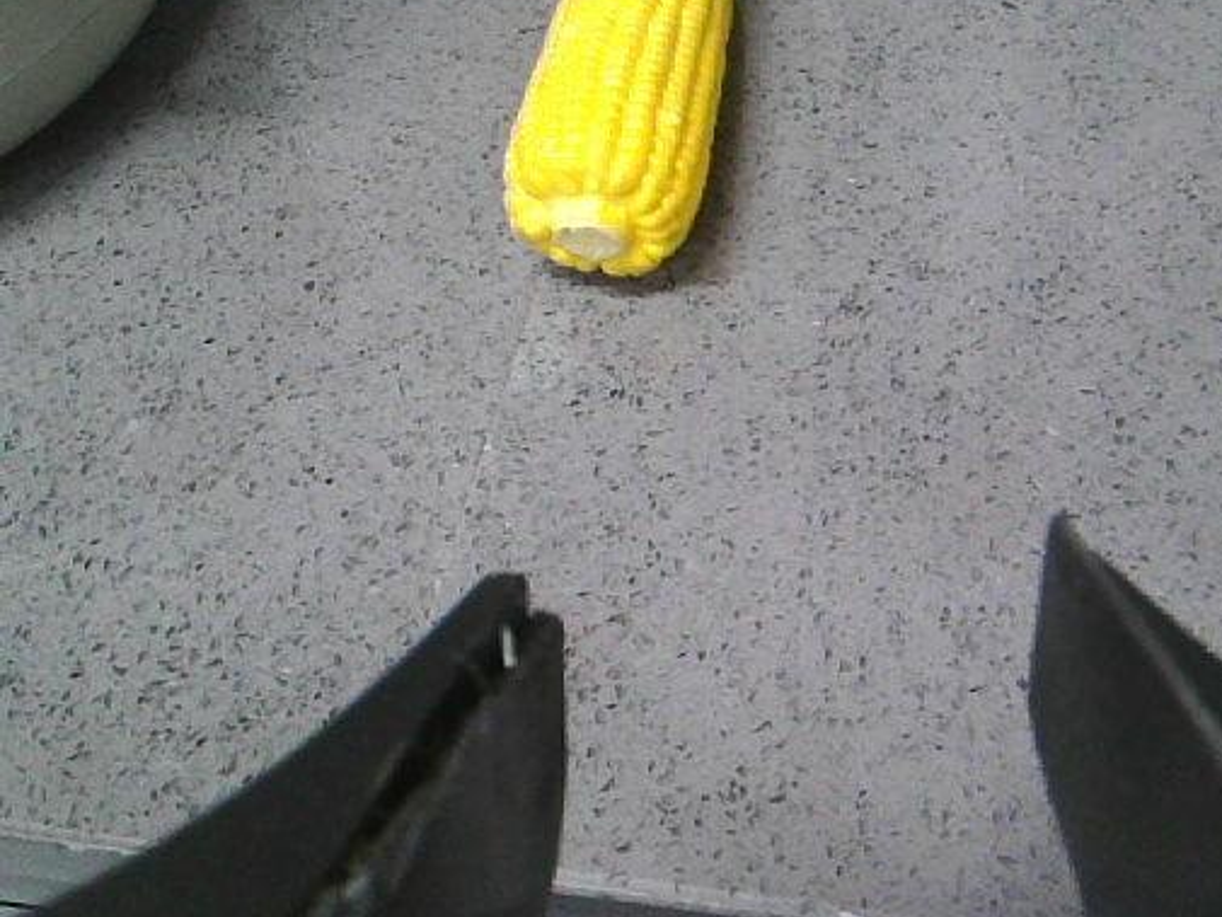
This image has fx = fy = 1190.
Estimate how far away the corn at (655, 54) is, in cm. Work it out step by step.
Physical size ≈ 4.8 cm
Edge pixels: (546, 35), (723, 67)
Size in the image = sqrt((723 - 546)^2 + (67 - 35)^2) = 180 px
Depth = focal length * physical size / size in the image = 1190 * 4.8 / 180 = 31.7 cm
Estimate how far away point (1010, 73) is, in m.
0.368
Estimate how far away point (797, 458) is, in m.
0.286
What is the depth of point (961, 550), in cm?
26.9
